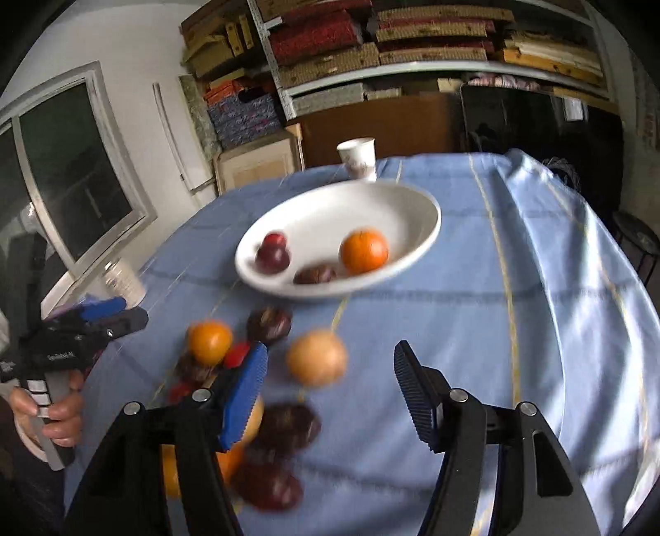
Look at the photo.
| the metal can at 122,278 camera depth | 0.325 m |
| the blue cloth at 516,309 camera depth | 0.179 m |
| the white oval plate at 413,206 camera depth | 0.317 m |
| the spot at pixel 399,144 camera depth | 1.113 m |
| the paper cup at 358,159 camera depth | 0.440 m |
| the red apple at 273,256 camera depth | 0.275 m |
